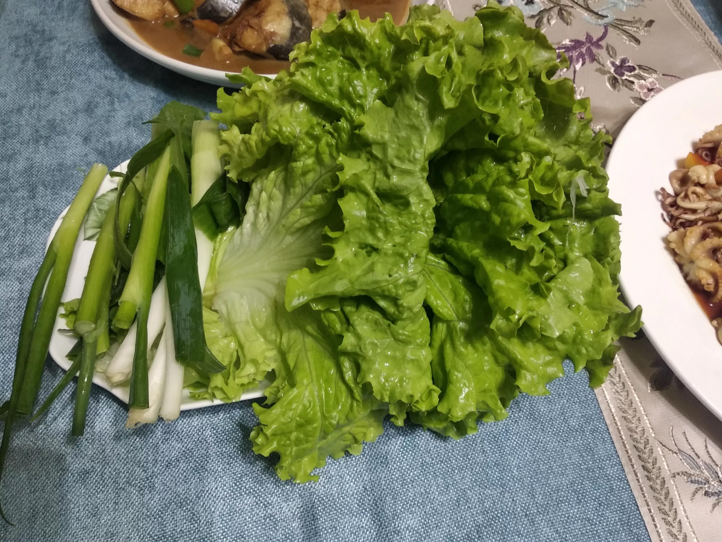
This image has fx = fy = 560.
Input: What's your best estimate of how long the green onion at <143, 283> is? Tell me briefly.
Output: 6.0 in or so.
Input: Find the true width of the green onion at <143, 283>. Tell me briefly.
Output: Somewhere near 0.6 in.
